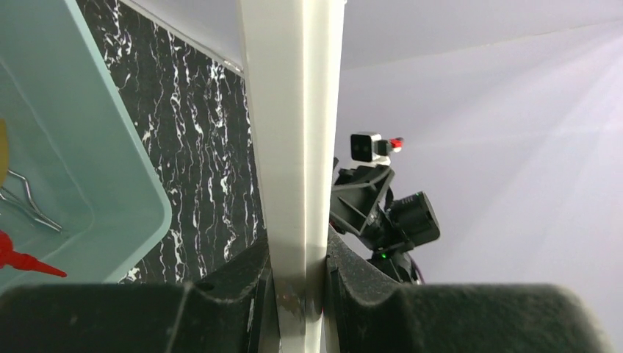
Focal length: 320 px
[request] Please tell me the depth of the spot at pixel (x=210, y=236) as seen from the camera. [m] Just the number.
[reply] 0.659
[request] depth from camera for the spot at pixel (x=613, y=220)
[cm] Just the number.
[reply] 70.2
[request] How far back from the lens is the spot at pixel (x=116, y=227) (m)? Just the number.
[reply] 0.362
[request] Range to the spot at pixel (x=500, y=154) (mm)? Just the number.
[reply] 788
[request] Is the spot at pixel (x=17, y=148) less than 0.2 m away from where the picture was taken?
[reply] No.
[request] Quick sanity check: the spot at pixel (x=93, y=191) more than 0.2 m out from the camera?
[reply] Yes.
